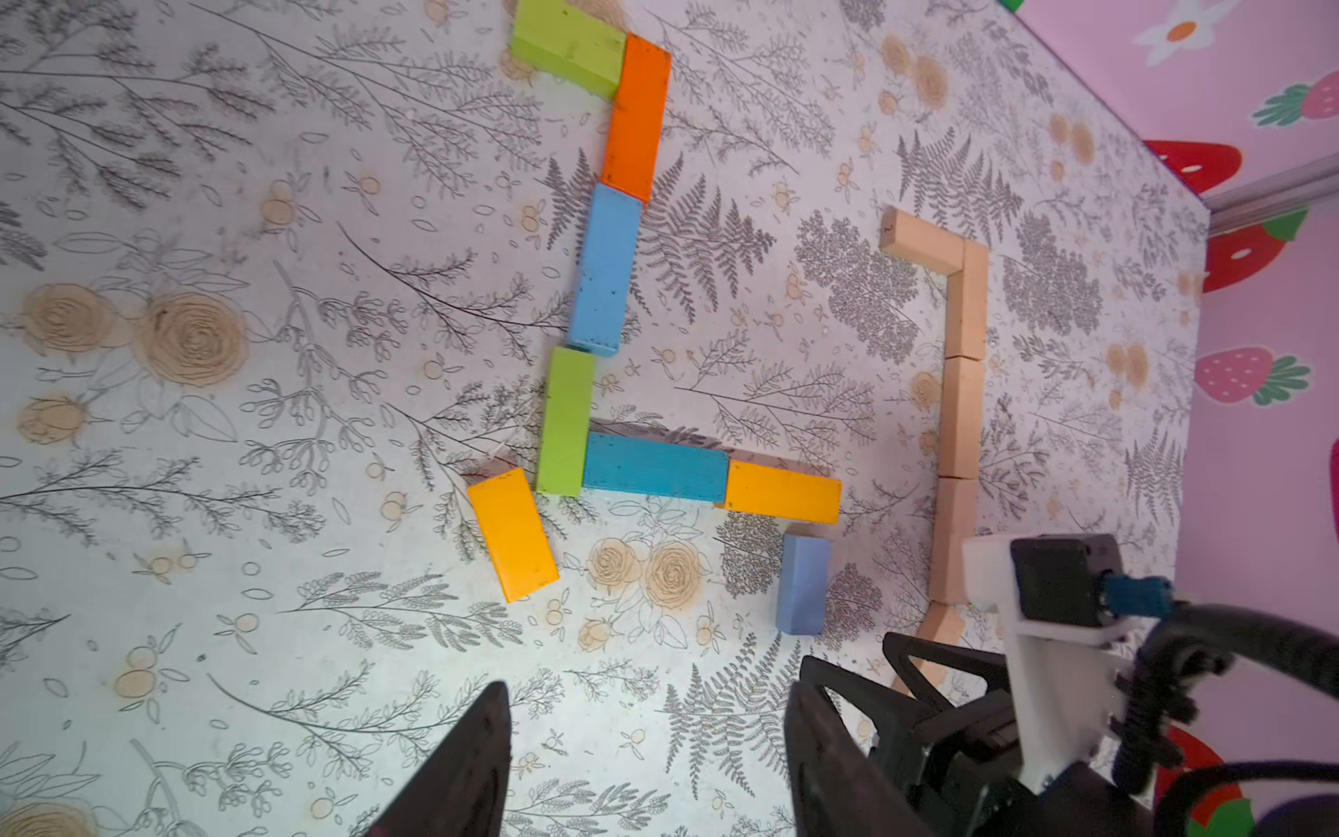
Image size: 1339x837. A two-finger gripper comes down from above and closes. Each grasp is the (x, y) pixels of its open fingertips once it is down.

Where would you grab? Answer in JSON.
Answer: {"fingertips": [[769, 582], [829, 582]]}

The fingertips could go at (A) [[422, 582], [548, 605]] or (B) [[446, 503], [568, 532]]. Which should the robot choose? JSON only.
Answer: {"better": "B", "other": "slips"}

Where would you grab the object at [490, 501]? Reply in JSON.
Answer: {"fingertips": [[464, 553], [558, 511]]}

